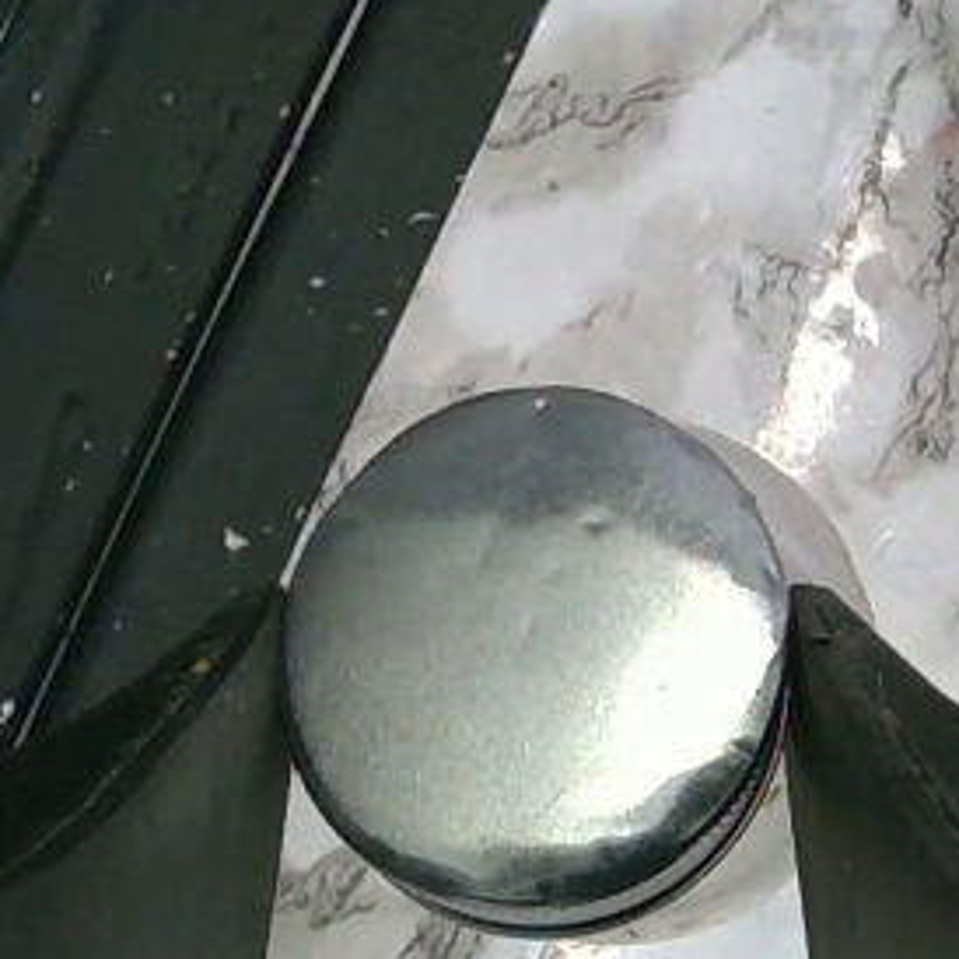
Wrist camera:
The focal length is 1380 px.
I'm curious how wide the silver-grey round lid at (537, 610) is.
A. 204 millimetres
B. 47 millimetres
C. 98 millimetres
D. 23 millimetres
B
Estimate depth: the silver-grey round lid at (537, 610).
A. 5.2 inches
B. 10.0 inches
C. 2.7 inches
A
